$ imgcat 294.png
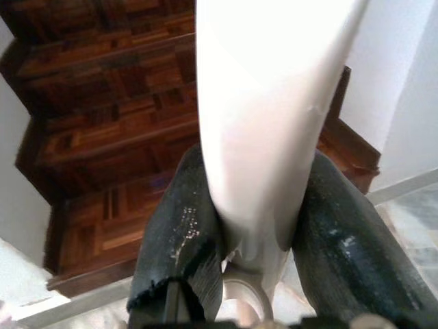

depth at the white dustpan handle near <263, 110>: 8.2 cm
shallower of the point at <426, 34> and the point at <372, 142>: the point at <426, 34>
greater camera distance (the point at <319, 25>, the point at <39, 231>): the point at <39, 231>
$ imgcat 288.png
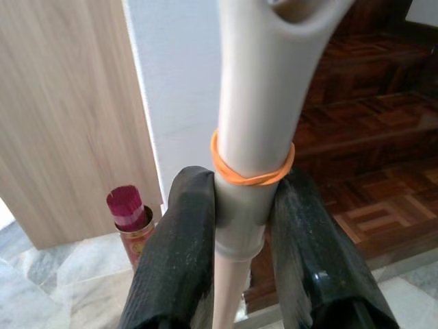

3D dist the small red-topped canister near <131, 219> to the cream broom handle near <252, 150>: 75.6 cm
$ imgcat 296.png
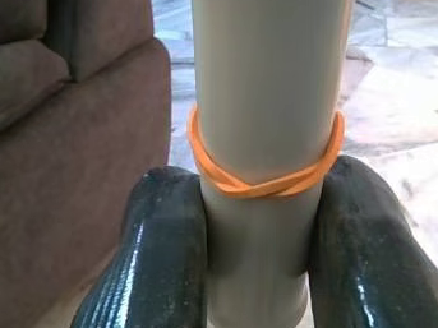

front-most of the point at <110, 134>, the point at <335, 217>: the point at <335, 217>
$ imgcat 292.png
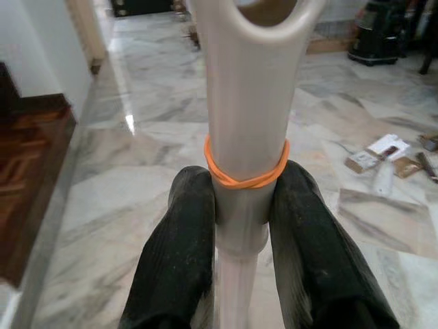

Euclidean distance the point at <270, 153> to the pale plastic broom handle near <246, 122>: 1.1 cm
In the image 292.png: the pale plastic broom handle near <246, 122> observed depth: 6.3 cm
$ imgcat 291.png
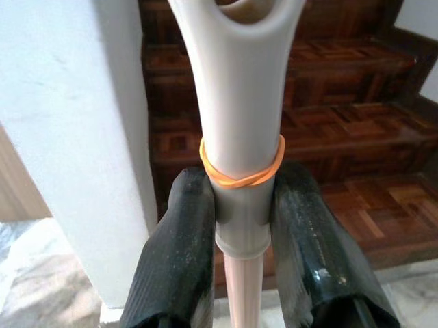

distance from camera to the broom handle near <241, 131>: 6.6 cm
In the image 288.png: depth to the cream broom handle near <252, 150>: 6.7 cm
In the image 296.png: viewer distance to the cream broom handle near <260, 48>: 6.3 cm
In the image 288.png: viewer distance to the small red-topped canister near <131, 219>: 76.3 cm
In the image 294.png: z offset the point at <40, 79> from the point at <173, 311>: 77.0 cm
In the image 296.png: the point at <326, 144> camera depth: 7.4 cm
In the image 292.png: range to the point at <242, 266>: 11.6 cm
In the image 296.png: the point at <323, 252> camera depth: 7.4 cm
